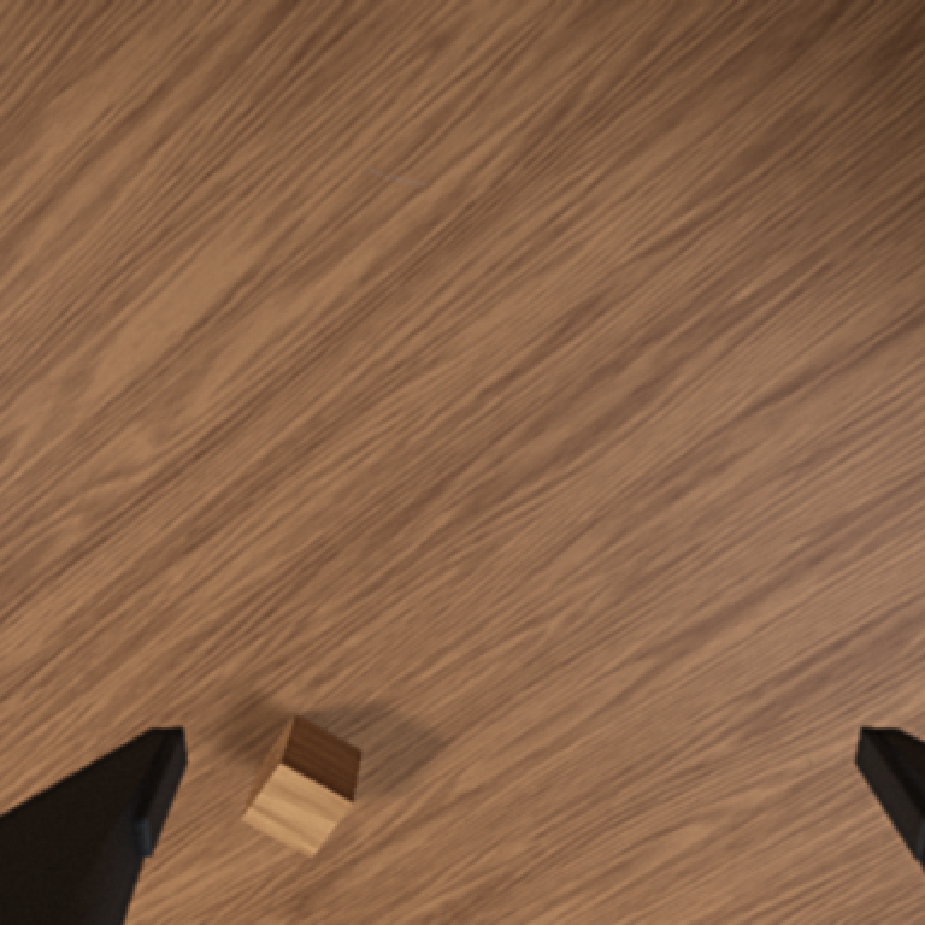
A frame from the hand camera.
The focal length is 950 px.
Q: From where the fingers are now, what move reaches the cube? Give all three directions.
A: left by 5.9 cm, down by 14.7 cm and forward by 16.7 cm
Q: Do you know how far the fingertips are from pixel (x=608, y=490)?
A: approx. 20.6 cm
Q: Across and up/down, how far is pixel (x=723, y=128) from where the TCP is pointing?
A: right by 7.5 cm and up by 8.0 cm
